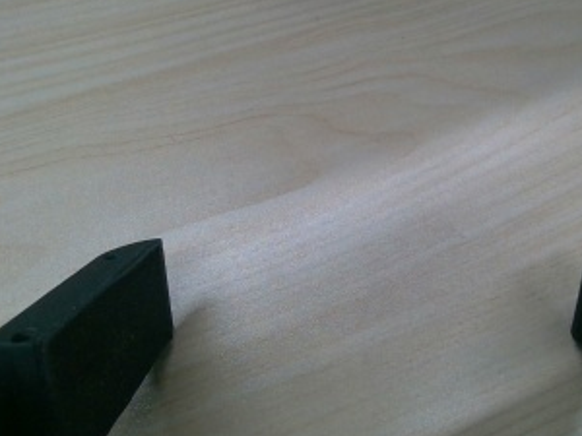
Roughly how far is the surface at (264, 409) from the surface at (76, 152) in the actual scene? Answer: Approximately 0.135 meters.
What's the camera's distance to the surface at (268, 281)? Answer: Approximately 0.151 meters.
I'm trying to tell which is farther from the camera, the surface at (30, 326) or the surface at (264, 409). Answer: The surface at (264, 409).
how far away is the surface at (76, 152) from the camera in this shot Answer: Approximately 0.190 meters.
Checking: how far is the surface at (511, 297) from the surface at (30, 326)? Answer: Approximately 0.136 meters.
